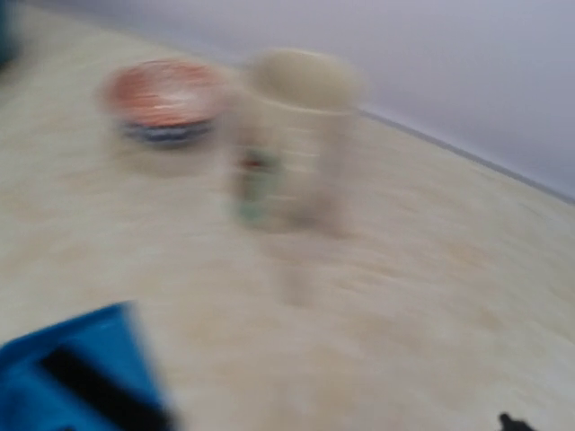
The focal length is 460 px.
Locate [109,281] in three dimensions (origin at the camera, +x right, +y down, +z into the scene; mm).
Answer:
(-135, 51, 342)

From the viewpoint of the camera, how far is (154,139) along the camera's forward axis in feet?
1.347

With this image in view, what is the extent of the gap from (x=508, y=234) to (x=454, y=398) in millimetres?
216

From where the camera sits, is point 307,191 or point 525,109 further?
point 525,109

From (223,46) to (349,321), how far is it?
0.434m

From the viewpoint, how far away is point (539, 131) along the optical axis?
0.529 metres

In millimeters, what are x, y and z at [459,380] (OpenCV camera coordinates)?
(139, 130, 336)

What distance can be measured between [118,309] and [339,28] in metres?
0.420

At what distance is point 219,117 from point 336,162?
14.2 centimetres

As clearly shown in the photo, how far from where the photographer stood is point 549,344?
37.3 cm

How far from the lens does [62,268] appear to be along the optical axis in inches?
13.43

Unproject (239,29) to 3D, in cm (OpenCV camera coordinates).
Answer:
(-5.9, -25.2, 59.1)

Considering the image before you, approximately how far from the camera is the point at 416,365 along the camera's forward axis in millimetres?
339

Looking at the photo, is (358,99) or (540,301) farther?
(540,301)

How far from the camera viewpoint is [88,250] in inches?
14.07

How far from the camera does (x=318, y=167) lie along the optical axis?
13.86 inches

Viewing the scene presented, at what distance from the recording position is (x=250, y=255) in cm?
38.5

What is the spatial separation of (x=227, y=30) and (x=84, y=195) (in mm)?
328

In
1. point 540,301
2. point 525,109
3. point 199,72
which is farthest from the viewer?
point 525,109

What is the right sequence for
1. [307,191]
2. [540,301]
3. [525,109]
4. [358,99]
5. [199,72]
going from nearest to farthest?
[358,99] < [307,191] < [540,301] < [199,72] < [525,109]

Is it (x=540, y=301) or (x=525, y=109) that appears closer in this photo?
(x=540, y=301)

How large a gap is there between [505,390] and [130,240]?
1.089 ft

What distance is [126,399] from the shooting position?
27.8 cm
